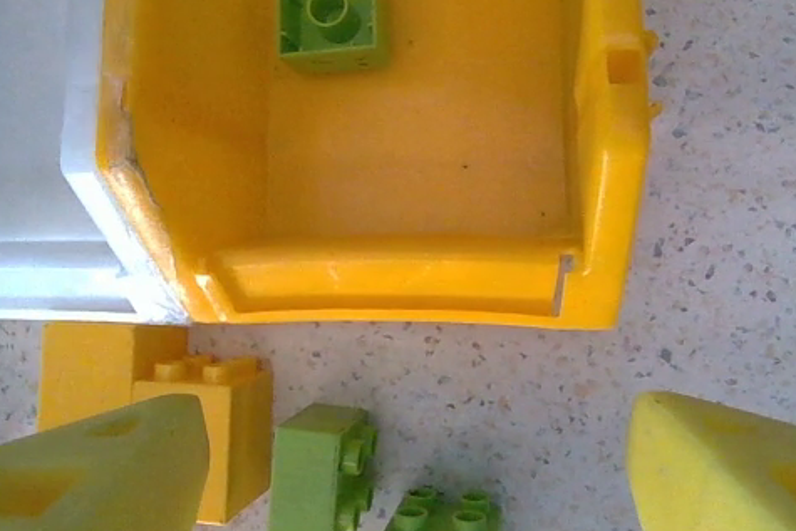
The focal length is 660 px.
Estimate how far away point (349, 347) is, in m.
0.214
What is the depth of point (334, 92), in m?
0.221
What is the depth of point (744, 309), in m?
0.192
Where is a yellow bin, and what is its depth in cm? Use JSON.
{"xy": [609, 94], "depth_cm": 13.1}
